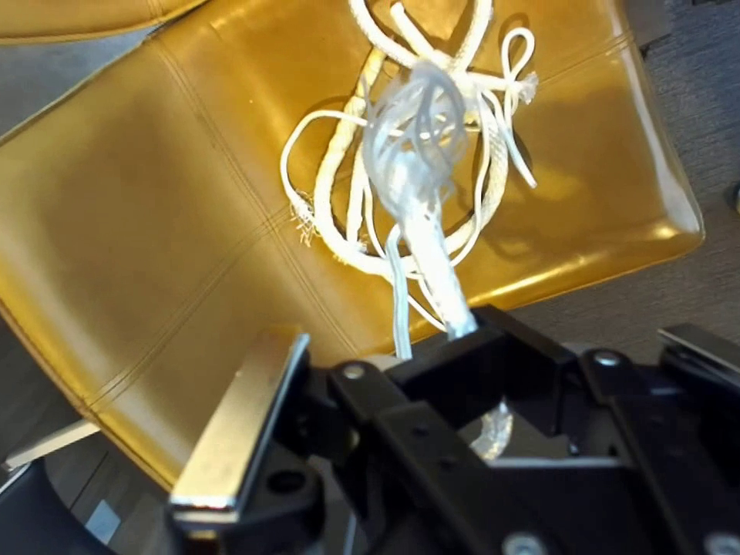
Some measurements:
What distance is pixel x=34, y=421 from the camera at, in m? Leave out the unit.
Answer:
1.335
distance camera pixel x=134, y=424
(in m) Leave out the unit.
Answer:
0.424
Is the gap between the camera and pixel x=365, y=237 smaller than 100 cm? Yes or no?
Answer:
Yes
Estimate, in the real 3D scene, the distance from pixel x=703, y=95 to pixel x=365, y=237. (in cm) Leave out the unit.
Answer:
101.6
